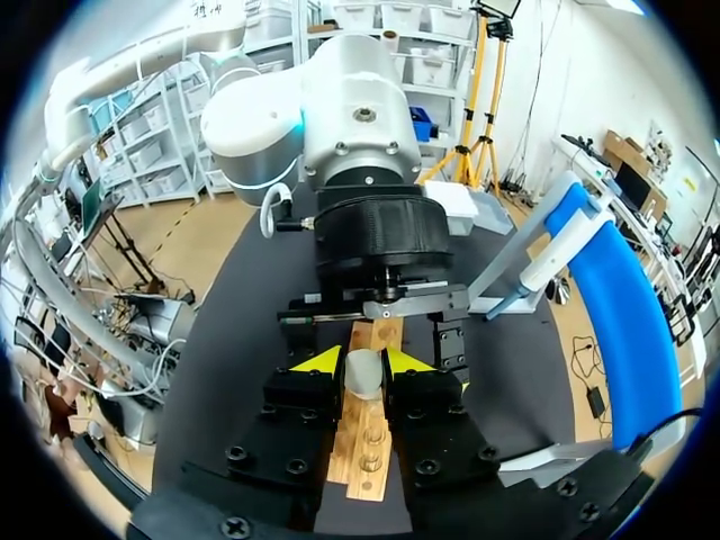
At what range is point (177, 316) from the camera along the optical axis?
2.701 feet

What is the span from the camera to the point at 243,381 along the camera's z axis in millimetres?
292

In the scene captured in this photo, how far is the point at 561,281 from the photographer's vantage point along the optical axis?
51.44 inches

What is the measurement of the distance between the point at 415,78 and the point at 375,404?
1.744 meters

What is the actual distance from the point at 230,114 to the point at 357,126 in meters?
0.118

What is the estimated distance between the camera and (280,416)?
0.073m

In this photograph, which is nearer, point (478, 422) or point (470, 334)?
point (478, 422)

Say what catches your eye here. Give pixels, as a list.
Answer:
- stopper (363, 372)

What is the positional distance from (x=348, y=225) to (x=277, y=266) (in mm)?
397

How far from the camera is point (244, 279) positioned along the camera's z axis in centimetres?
42.5

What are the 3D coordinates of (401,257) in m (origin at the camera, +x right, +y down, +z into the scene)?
(0.013, -0.002, 0.087)

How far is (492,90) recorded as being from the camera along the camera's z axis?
1481 millimetres

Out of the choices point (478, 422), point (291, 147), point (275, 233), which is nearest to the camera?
point (291, 147)

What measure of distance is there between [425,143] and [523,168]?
4.533 feet

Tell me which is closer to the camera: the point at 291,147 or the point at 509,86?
the point at 291,147

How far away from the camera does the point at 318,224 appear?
100 millimetres

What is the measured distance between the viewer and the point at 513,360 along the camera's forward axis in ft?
1.004

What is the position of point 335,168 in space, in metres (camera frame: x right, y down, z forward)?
(-0.020, -0.066, 0.156)
